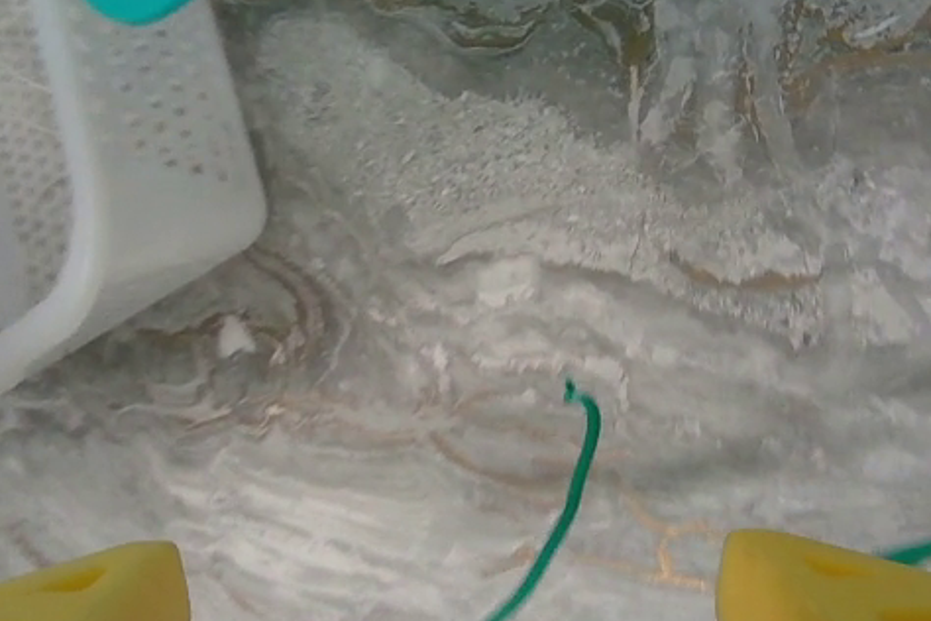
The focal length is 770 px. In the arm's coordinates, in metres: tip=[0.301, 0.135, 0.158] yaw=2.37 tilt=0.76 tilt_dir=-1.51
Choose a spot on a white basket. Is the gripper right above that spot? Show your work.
White basket: pixel (32, 164)
Going straight down, the gripper lands at: (748, 421)
Offset right in the image ≈ -0.347 m
Offset up in the image ≈ 0.113 m
Image right, in the arm's axes = (cos(yaw), sin(yaw)) = (cos(2.37), sin(2.37)) = (-0.717, 0.697)
Image up, in the arm's axes = (-sin(yaw), cos(yaw)) = (-0.697, -0.717)
Move = offset right × image right + offset up × image up = -0.347 × (-0.717, 0.697) + 0.113 × (-0.697, -0.717) = (0.170, -0.323) m
New position = tip + move = (0.301, 0.135) + (0.170, -0.323) = (0.471, -0.188) m
Length of the move = √(0.170² + (-0.323)²) = 0.365 m
Lined up (within 0.02 m)? 0.365 ≥ 0.02, so no
